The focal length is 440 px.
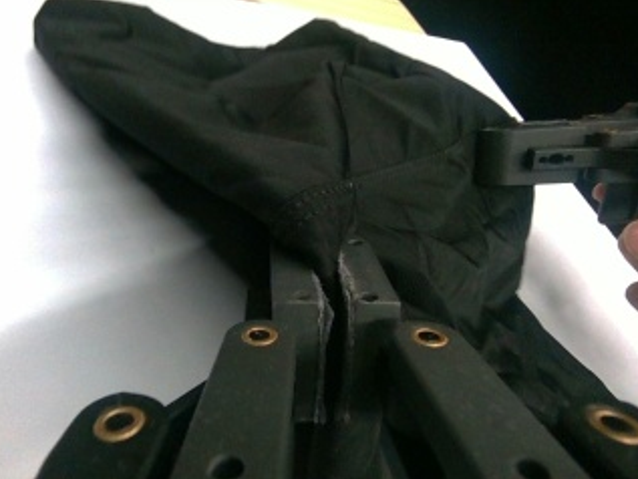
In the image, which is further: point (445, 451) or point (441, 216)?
point (441, 216)

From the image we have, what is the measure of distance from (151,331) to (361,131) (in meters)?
0.11

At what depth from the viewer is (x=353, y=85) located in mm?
179

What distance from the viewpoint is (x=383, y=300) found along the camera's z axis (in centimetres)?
8.3

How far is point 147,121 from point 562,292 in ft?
0.86

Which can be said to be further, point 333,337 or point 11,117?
point 11,117

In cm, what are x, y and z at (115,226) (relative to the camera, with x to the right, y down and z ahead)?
(-6.1, -0.4, 12.6)

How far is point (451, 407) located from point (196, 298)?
9.2 centimetres

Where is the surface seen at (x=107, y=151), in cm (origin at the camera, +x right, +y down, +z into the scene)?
(-6.5, -2.7, 12.8)

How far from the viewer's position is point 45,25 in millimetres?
135

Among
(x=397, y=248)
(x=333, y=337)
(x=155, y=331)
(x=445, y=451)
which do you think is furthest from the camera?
(x=397, y=248)

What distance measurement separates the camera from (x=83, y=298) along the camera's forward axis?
11.0 cm

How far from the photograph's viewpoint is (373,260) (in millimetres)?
99

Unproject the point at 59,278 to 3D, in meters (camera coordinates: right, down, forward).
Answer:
(-0.068, 0.010, 0.109)

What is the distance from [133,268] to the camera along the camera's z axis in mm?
123

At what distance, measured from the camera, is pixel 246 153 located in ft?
0.39

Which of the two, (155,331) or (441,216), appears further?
(441,216)

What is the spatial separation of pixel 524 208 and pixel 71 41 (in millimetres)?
209

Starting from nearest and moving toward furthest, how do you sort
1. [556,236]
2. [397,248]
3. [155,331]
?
[155,331], [397,248], [556,236]

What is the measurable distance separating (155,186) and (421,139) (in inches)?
4.18

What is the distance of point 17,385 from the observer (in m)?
0.09

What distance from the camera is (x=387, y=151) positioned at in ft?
0.57

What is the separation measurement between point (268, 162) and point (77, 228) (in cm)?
5.8
